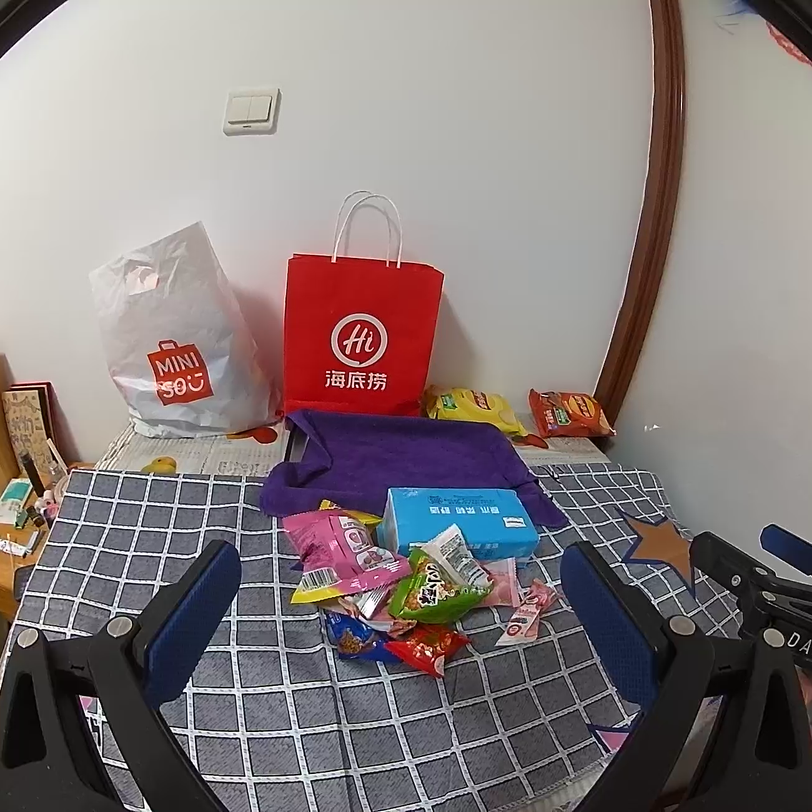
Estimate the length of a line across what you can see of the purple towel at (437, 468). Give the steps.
Actual size ~ 33.7 cm
Opposite edges: (282, 462), (531, 473)
Apparent size = sqrt((531 - 282)**2 + (473 - 462)**2) = 249 px
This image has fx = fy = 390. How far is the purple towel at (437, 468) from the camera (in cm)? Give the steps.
Depth = focal length * actual size / apparent size = 390 * 33.7 / 249 = 52.8 cm
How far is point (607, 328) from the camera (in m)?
0.753
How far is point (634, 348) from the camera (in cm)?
72.8
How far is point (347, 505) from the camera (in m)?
0.434
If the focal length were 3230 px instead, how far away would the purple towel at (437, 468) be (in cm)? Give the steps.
Depth = focal length * actual size / apparent size = 3230 * 33.7 / 249 = 437.2 cm
